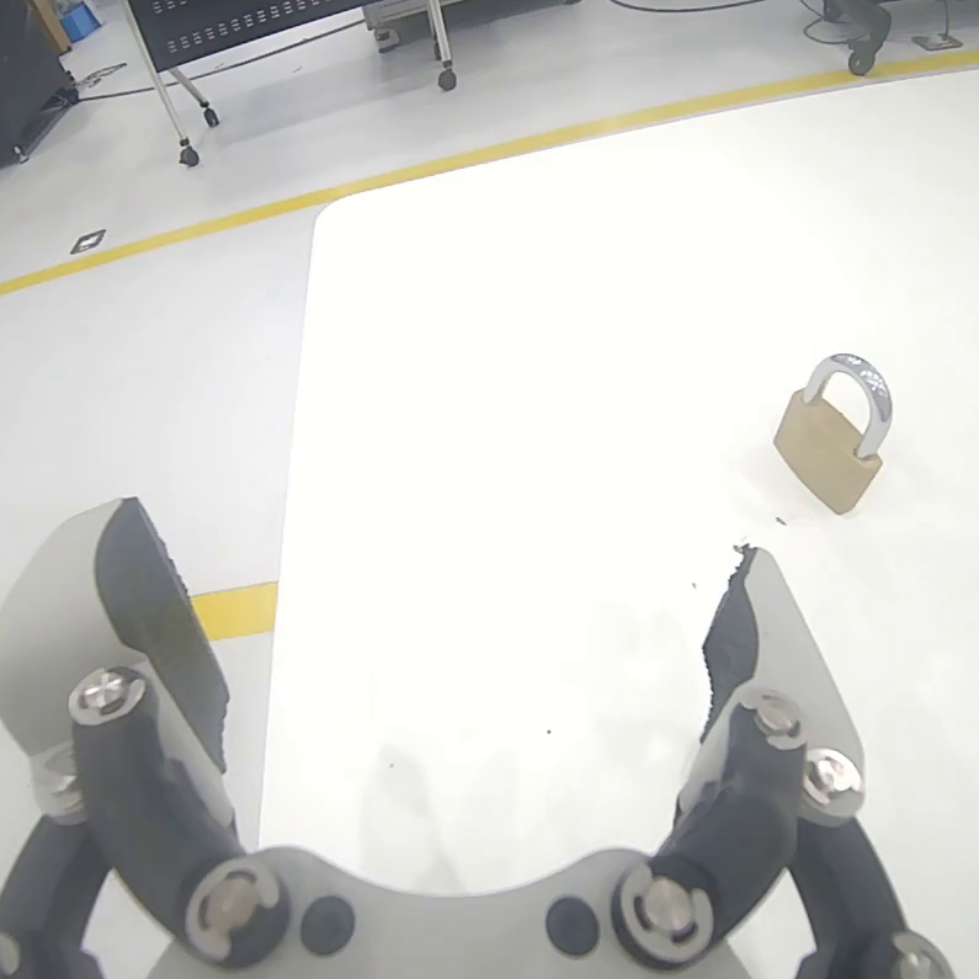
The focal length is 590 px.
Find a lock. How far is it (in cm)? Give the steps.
Position in the image: (834, 447)
Endpoints: (791, 397), (881, 457)
Apparent size = sqrt((881 - 791)^2 + (457 - 397)^2) = 108 px
Actual size: about 4.3 cm
Depth = focal length * actual size / apparent size = 590 * 4.3 / 108 = 23.5 cm
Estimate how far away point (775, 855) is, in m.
0.07
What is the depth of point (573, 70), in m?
2.18
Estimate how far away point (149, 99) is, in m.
2.97
